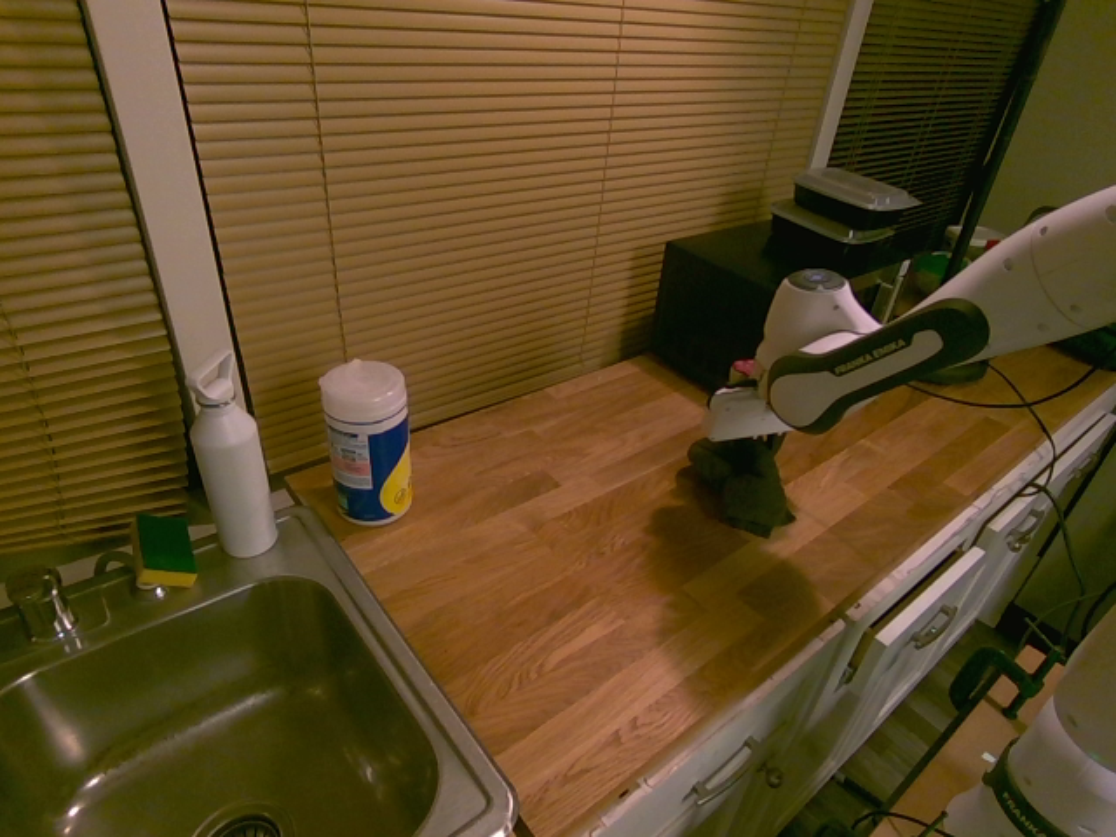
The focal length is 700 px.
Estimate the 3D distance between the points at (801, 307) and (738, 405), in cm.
16.7
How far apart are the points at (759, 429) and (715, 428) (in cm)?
7.1
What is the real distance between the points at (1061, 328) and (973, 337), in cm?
6.7
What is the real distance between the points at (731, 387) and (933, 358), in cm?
30.7
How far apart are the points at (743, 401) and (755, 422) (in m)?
0.05
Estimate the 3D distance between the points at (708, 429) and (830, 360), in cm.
26.1
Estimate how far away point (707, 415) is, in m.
0.97
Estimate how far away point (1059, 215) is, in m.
0.58
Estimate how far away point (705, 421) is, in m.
0.98
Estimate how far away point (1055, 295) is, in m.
0.58
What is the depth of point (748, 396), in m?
0.95
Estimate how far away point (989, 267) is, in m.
0.62
